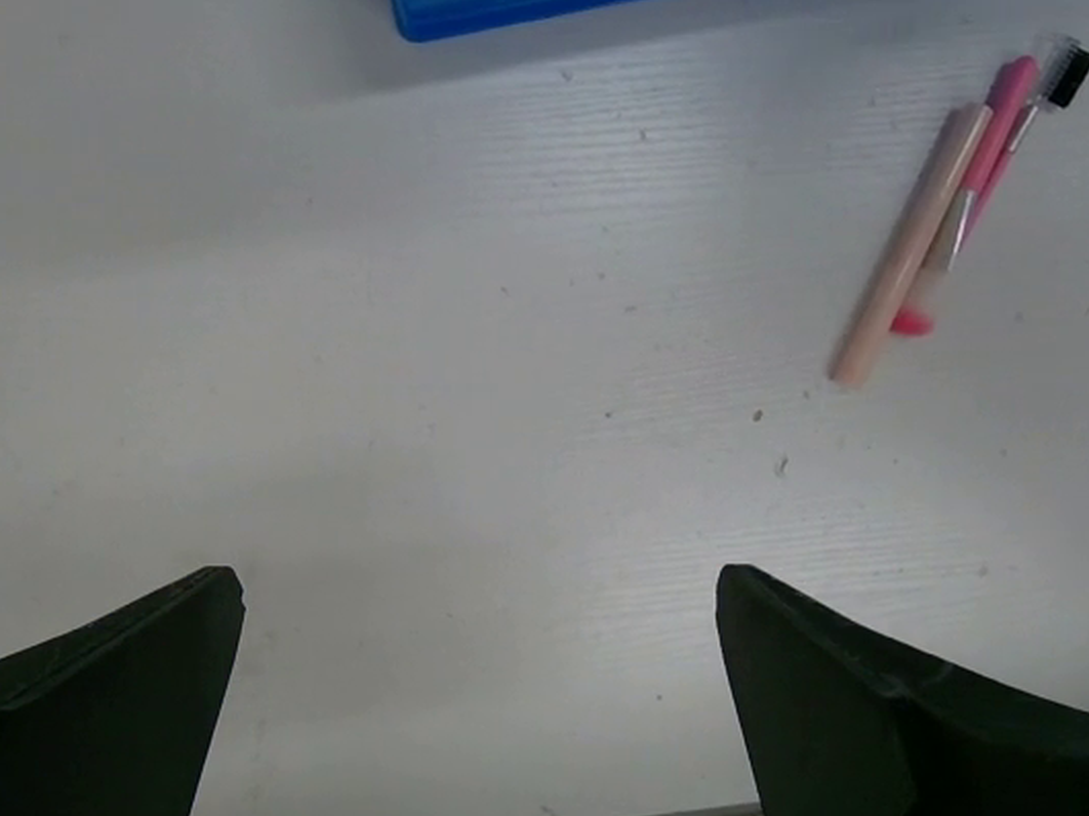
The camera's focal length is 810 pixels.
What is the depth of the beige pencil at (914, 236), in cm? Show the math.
Physical size ≈ 13.0 cm
Opposite edges: (846, 384), (976, 105)
Apparent size = √((976 − 846)² + (384 − 105)²) = 308 px
Distance = focal length × physical size / apparent size = 810 × 13.0 / 308 = 34.2 cm
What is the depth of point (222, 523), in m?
0.378
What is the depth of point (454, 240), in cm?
35.3
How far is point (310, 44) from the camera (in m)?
0.332
